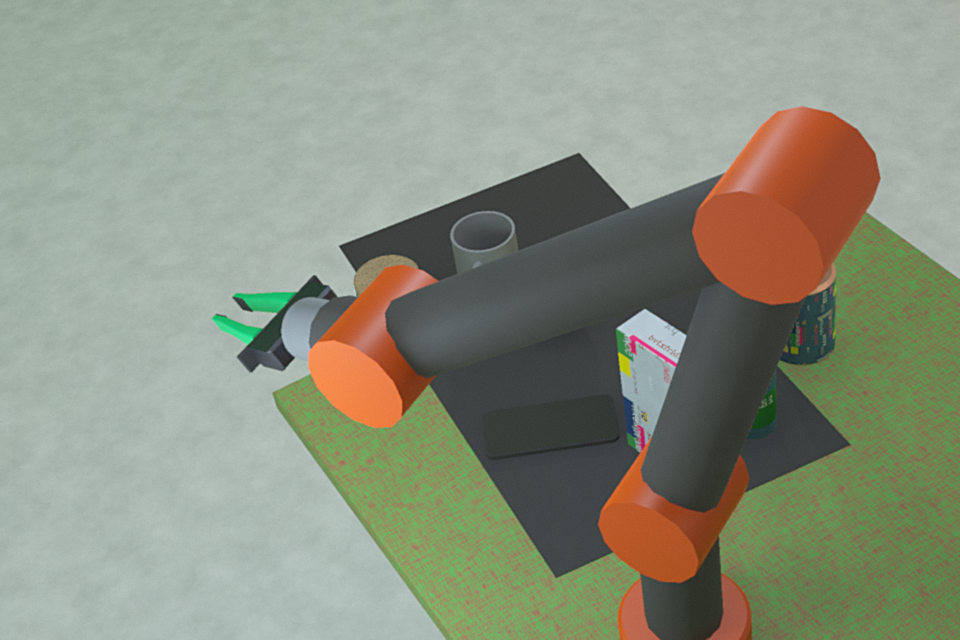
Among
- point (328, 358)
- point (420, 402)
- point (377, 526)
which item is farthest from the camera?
point (420, 402)

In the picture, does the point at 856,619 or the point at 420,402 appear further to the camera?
the point at 420,402

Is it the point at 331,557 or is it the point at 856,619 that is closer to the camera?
the point at 856,619

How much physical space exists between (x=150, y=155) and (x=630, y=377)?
2.17 m

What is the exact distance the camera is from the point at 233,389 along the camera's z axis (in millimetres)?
2958

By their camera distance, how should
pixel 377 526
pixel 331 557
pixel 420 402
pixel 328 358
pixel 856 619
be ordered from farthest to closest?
pixel 331 557 → pixel 420 402 → pixel 377 526 → pixel 856 619 → pixel 328 358

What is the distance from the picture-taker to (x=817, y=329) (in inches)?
67.84

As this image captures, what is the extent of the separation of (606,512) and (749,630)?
215mm

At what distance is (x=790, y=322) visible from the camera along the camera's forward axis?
1.16m

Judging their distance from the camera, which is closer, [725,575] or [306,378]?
[725,575]

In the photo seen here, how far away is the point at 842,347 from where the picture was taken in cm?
177.4

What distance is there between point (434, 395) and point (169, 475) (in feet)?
3.73

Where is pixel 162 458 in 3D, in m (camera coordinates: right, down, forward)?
(-0.562, 0.245, 2.848)

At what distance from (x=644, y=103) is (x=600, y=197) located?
4.840 ft

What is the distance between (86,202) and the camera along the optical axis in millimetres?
3468

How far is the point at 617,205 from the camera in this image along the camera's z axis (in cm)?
201.4

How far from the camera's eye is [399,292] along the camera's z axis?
1.33 m

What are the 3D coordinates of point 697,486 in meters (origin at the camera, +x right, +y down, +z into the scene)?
(0.176, 0.135, 1.306)

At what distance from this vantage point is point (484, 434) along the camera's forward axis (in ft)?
5.70

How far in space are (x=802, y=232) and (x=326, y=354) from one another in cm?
43.9

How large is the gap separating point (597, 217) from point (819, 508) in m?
0.54

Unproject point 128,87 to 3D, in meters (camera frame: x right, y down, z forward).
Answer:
(-0.829, -0.548, 3.796)

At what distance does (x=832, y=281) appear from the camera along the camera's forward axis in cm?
169.7
